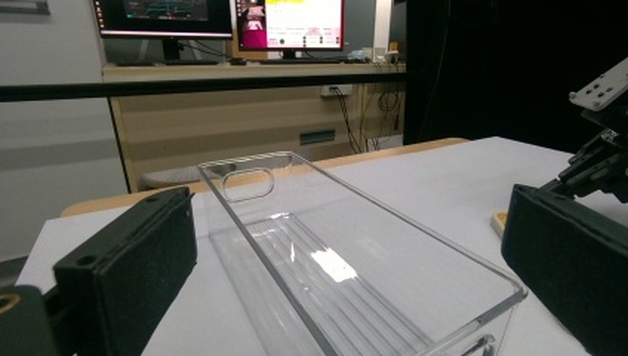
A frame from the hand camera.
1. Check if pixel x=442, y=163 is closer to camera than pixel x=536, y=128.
yes
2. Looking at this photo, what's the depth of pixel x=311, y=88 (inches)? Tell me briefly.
Around 63.7 in.
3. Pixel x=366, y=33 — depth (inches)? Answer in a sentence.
It's roughly 132.2 in from the lens.
